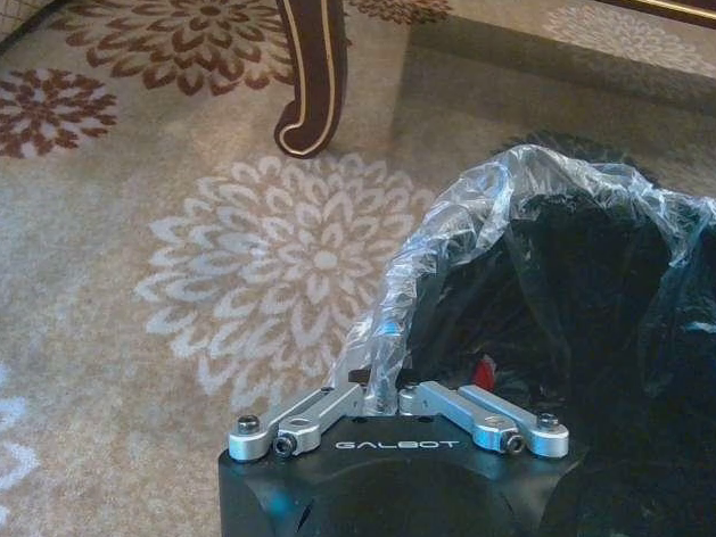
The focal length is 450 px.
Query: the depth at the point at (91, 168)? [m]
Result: 0.636 m.
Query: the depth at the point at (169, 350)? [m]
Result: 0.496 m.
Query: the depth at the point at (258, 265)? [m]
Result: 0.583 m.
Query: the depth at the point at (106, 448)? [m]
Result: 0.428 m.
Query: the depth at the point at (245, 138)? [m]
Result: 0.725 m.
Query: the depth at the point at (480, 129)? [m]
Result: 0.845 m.
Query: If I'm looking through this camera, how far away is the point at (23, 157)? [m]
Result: 0.628 m.
